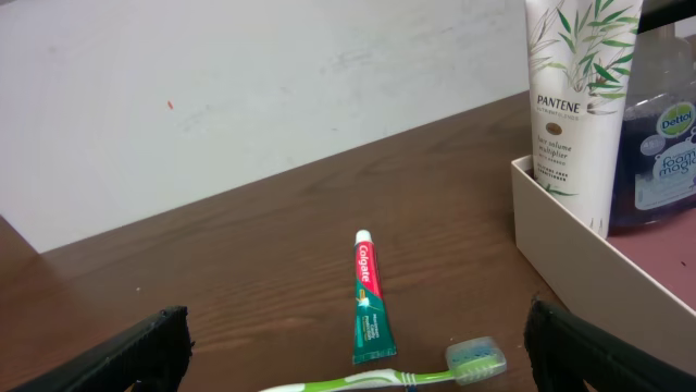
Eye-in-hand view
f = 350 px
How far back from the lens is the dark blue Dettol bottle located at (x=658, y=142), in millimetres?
approx. 237 mm
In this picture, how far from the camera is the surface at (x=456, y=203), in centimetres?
approx. 40.9 cm
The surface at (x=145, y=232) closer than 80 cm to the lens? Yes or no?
yes
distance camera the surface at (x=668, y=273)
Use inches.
approx. 10.2 in
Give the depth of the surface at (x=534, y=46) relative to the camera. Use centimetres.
approx. 23.1 cm
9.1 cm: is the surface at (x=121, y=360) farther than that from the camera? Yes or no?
no
